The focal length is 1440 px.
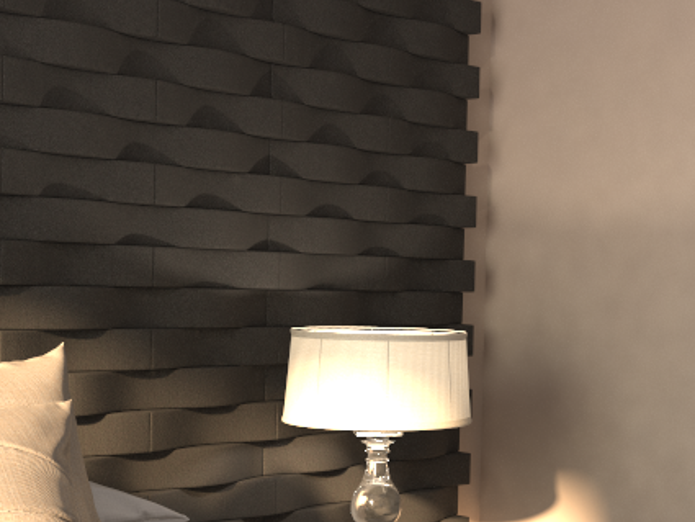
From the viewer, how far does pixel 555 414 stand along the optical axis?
444 cm

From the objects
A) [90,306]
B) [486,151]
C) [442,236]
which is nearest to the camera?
[90,306]

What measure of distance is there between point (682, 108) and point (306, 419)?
149cm

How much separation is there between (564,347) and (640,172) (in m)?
0.60

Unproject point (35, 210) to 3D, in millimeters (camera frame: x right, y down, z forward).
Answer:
(-678, -109, 3434)

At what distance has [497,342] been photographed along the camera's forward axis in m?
4.62

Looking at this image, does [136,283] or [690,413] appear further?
[690,413]

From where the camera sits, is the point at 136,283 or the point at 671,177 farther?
the point at 671,177

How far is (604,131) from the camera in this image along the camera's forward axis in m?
4.34

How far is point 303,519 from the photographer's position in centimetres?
400

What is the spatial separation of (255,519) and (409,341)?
2.59 feet

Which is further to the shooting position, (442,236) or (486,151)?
(486,151)

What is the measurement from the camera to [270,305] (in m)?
3.95

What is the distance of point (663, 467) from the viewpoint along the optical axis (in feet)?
13.6

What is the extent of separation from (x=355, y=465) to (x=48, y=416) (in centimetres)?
177

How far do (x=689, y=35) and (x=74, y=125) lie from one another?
1.75 meters

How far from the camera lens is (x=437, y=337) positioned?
347 cm

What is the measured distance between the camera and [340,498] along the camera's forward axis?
13.5 feet

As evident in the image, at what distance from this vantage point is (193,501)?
377 centimetres

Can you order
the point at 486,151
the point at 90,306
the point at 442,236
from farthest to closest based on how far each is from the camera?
the point at 486,151
the point at 442,236
the point at 90,306

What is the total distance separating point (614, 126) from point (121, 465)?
5.73 feet

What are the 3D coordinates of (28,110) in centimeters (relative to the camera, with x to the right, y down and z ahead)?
(-69, -33, 343)

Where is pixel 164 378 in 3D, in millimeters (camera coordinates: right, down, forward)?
(-437, 292, 3697)
